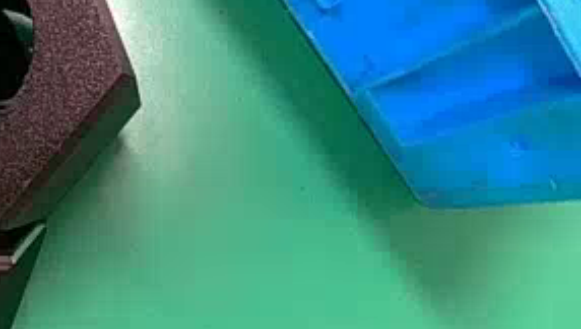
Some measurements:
Q1. Where along the depth axis is the point at (259, 126), counting from the camera? Answer in cm. Tell me briefly.
A1. Depth: 20.4 cm.

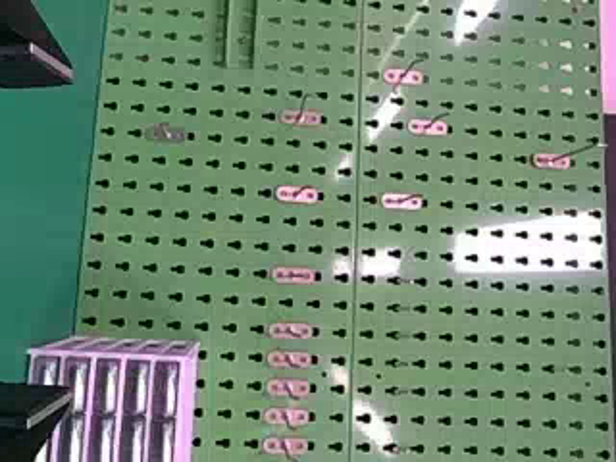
Q2. Where along the depth axis is the point at (561, 251), counting from the camera? Answer in cm. Tell me briefly.
A2. Depth: 84.0 cm.

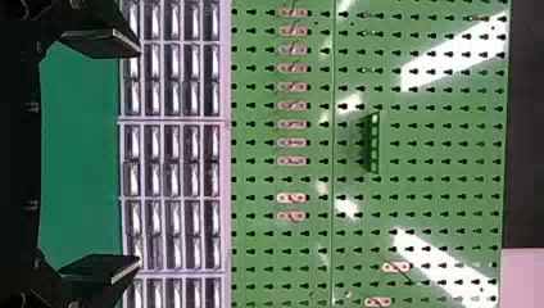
Q3. Where along the depth axis is the point at (385, 266), counting from the camera? Answer in cm. Tell me briefly.
A3. Depth: 77.4 cm.

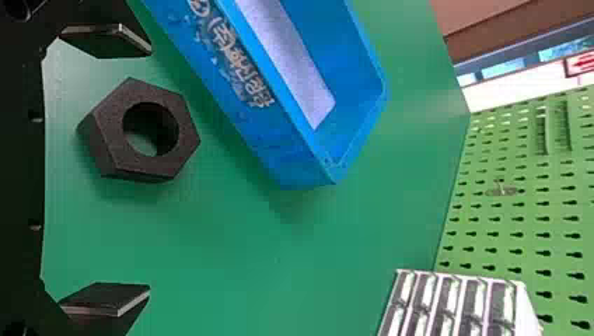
Q4. Where along the depth axis is the point at (530, 112), counting from the camera? Answer in cm. Tell me briefly.
A4. Depth: 101.1 cm.

